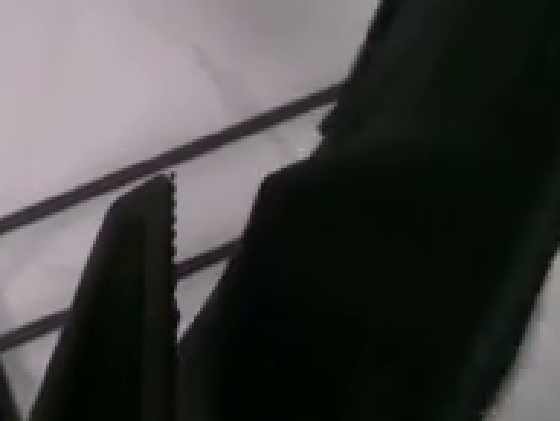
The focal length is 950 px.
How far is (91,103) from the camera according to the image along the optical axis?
3.918ft

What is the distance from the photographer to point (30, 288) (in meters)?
1.085

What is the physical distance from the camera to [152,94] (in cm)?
120.7

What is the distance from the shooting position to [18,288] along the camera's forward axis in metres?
1.084

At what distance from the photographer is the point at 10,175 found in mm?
1144

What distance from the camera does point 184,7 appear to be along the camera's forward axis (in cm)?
126.2

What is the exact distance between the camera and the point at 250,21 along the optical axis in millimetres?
1263

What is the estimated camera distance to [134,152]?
1172 millimetres

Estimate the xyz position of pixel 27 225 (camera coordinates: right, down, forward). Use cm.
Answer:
(-30.9, 1.8, 111.8)

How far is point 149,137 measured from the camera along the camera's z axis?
118.2 centimetres
